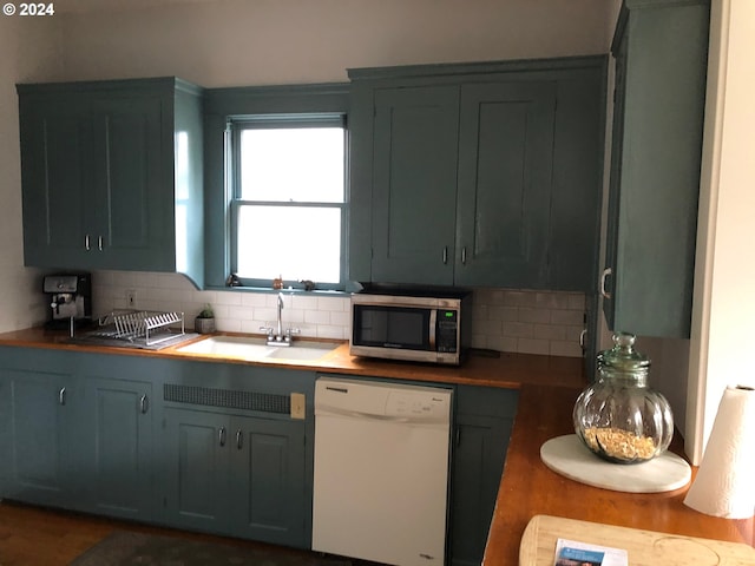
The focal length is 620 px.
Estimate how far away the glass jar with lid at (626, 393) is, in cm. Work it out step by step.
Opposite edges: (623, 332), (623, 464)
Real span ~ 36.8 cm
Apparent span = 464 - 332 = 132 px
Depth = focal length * real span / apparent span = 620 * 36.8 / 132 = 172.8 cm
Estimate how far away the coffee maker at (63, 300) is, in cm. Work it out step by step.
Opposite edges: (67, 272), (67, 322)
Real span ~ 29.5 cm
Apparent span = 322 - 272 = 50 px
Depth = focal length * real span / apparent span = 620 * 29.5 / 50 = 365.8 cm
